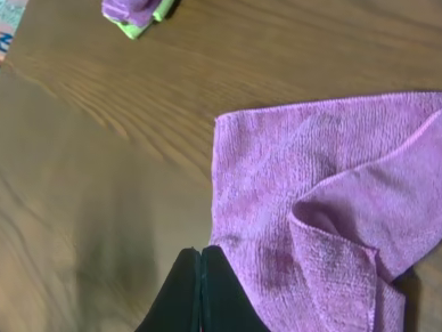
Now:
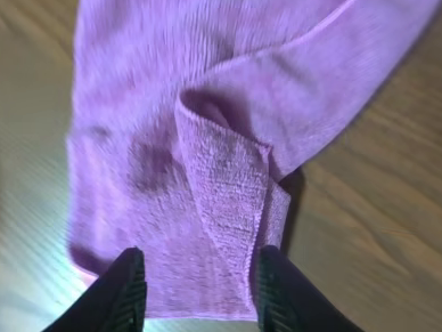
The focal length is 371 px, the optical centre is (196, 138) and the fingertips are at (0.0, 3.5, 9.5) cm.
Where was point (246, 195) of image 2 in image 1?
[356, 294]
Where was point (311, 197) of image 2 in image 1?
[430, 300]
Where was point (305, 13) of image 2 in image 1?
[396, 129]
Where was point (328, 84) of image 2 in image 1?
[425, 191]
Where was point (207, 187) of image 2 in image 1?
[321, 286]
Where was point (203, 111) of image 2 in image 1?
[313, 219]
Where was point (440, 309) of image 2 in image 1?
out of view
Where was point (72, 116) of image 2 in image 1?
[212, 227]
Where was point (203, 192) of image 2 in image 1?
[317, 290]
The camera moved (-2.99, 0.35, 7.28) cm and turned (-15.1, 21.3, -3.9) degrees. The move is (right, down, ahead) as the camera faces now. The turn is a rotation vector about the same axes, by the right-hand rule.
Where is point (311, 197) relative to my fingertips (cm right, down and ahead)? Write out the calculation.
Same point in image 1: (430, 300)
Lens distortion: small
Corrected for the turn = (430, 300) rotated by (15.1, -21.3, 3.9) degrees = (252, 188)
Parallax in x = 252 - 311 = -59 px
Pixels from centre = 252 - 196 = 56 px
Depth = (focal length × move right - pixels from centre × move ahead) / parallax = (371 × (-2.99) - 56 × 7.28) / (-59) = (-1109.29 - 407.68) / (-59) = -1516.97 / (-59) = 25.7 cm
Right of the camera = (x - centre x) × depth / focal length = (311 - 196) × 25.7 / 371 = 8.0 cm
Down from the camera = (y - centre y) × depth / focal length = (197 - 138) × 25.7 / 371 = 4.1 cm
From the fingertips = (right, down, depth) - fingertips = (8.0, 4.1, 25.7) - (0.0, 3.5, 9.5) = (8.0, 0.6, 16.2) cm
Between the fingers? no
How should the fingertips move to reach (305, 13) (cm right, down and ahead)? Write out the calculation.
Same point in image 1: (396, 129)
Lens distortion: small
Corrected for the turn = (396, 129) rotated by (15.1, -21.3, 3.9) degrees = (248, 42)
Parallax in x = 248 - 305 = -57 px
Pixels from centre = 248 - 196 = 52 px
Depth = (focal length × move right - pixels from centre × move ahead) / parallax = (371 × (-2.99) - 52 × 7.28) / (-57) = (-1109.29 - 378.56) / (-57) = -1487.85 / (-57) = 26.1 cm
Right of the camera ≈ 7.8 cm
Down from the camera ≈ -8.9 cm
From the fingertips = (right, down, depth) - fingertips = (7.8, -8.9, 26.1) - (0.0, 3.5, 9.5) = (7.8, -12.4, 16.6) cm
Between the fingers? no
